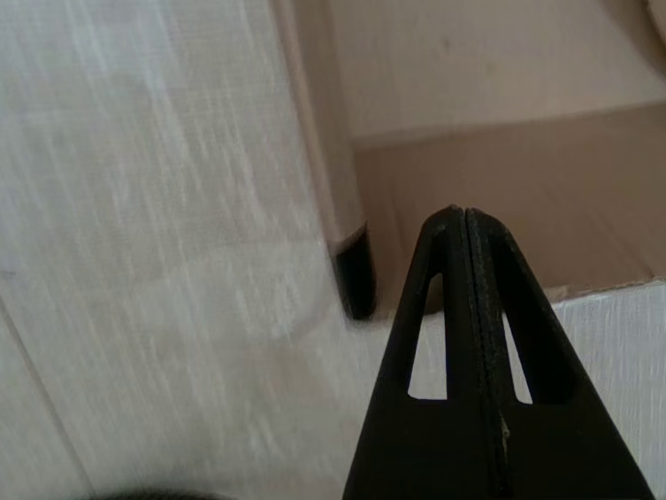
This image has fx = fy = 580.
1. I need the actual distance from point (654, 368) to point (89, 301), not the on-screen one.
That's roughly 0.290 m.
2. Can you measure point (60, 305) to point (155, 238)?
Looks like 0.054 m.
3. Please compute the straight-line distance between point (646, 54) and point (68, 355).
Estimated: 0.293 m.
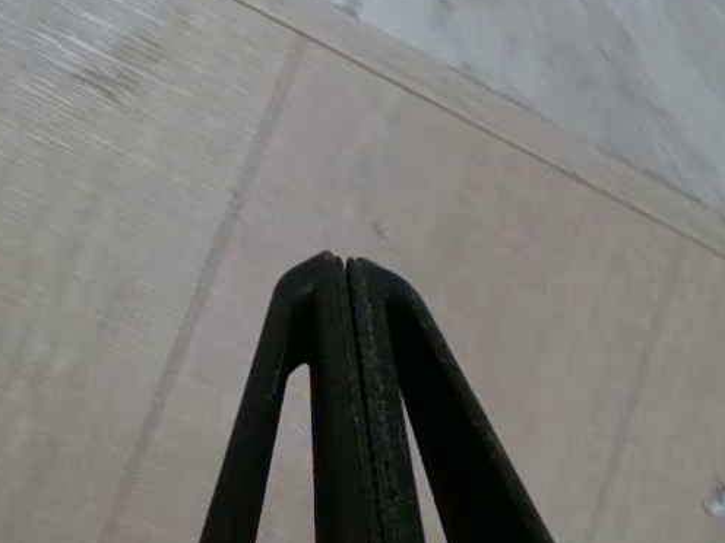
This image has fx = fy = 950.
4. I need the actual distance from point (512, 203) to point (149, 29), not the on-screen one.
That's roughly 0.132 m.
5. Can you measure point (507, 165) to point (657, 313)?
Looks like 0.079 m.
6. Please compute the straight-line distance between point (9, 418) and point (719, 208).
Estimated: 0.261 m.
